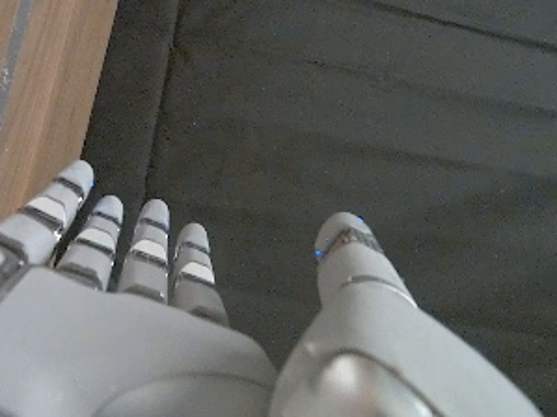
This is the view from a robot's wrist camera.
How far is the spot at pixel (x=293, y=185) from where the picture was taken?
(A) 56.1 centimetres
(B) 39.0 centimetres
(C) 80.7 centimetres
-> A
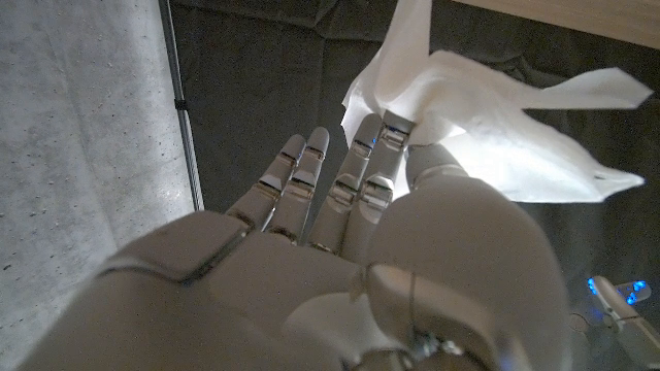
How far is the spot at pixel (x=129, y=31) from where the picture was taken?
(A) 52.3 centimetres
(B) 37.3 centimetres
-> A
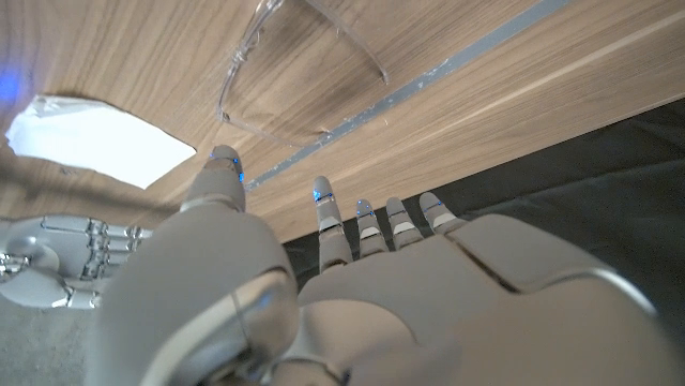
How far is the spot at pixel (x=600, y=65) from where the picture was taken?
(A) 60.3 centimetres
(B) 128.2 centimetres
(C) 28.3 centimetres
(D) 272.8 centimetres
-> C
